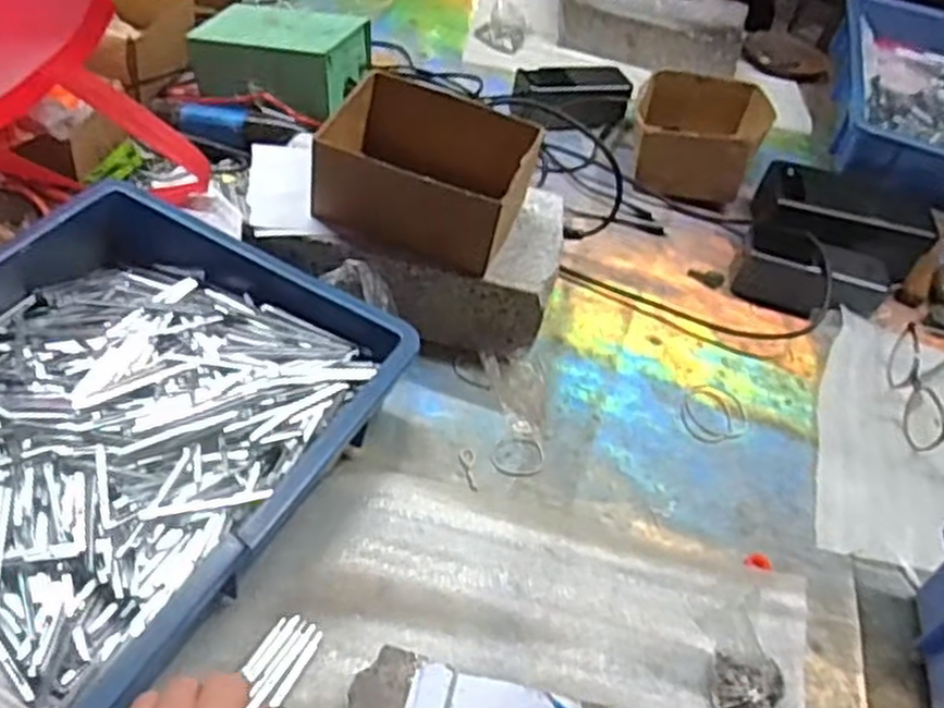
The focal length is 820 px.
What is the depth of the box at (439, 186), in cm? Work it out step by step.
Endpoints: (314, 134), (519, 210)
Real size: about 17.3 cm
Apparent size = sqrt((519 - 314)^2 + (210 - 134)^2) = 219 px
Distance from the camera = focal length * real size / apparent size = 820 * 17.3 / 219 = 64.8 cm
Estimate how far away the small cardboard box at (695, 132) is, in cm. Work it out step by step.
Endpoints: (636, 121), (774, 121)
Real size: about 15.2 cm
Apparent size = 774 - 636 = 138 px
Distance from the camera = focal length * real size / apparent size = 820 * 15.2 / 138 = 90.3 cm
